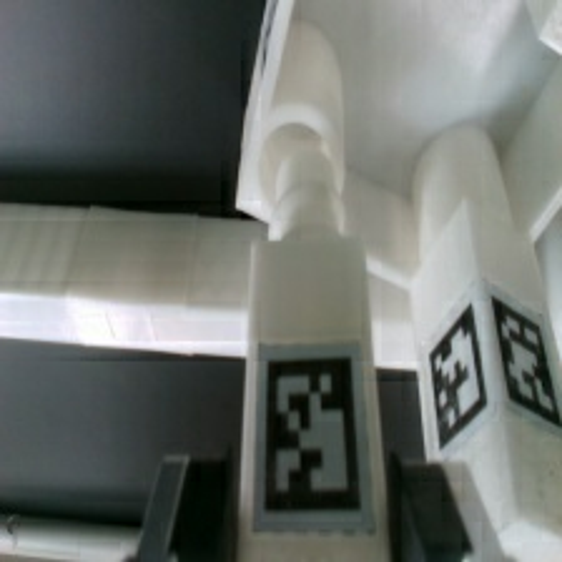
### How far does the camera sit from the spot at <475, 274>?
12.4cm

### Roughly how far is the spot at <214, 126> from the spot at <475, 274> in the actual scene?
10.3cm

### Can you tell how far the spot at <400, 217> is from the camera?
16.1cm

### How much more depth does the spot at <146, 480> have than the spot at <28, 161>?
15.7cm

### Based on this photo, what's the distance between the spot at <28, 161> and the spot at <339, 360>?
16.5cm

